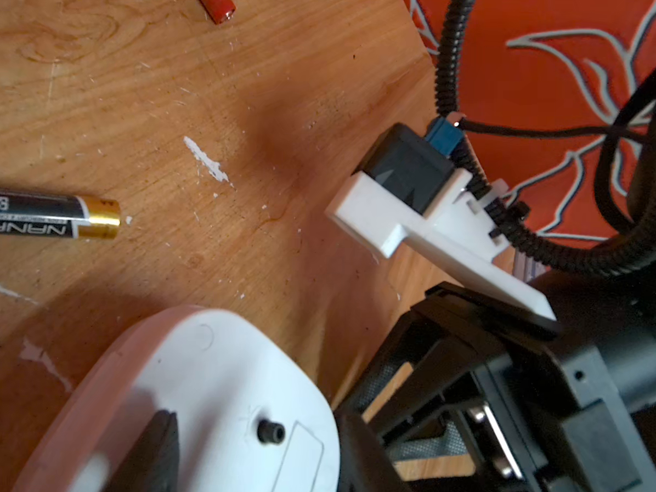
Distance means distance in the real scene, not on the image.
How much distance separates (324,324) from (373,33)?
27.0 centimetres

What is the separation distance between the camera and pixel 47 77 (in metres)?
0.12

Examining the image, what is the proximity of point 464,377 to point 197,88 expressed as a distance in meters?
0.17

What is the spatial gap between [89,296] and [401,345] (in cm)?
14.5

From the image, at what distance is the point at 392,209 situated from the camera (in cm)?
16.3

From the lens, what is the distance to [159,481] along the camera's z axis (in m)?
0.08

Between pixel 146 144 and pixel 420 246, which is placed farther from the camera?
pixel 420 246

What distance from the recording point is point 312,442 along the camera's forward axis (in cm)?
13.5

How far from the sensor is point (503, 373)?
154mm

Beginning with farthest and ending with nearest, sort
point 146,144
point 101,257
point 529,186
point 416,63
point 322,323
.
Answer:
point 529,186 → point 416,63 → point 322,323 → point 146,144 → point 101,257

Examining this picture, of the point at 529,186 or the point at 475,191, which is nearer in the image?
the point at 475,191

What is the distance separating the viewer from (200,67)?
0.18 metres

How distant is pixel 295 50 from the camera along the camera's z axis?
0.25 m

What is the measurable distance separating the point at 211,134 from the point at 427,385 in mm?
145

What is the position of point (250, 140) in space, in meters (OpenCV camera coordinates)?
(-0.043, -0.055, 0.198)

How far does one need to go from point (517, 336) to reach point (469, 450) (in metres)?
0.05

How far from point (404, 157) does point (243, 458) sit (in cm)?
12.3

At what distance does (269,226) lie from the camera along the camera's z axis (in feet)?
0.64

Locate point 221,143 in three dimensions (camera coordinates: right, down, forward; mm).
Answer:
(-55, -50, 181)

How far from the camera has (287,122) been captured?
0.23 metres

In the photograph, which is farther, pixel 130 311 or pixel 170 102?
pixel 170 102

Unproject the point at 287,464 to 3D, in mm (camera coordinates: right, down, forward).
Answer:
(-14, 66, 123)

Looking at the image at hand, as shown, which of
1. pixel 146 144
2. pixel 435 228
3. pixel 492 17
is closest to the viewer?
pixel 146 144
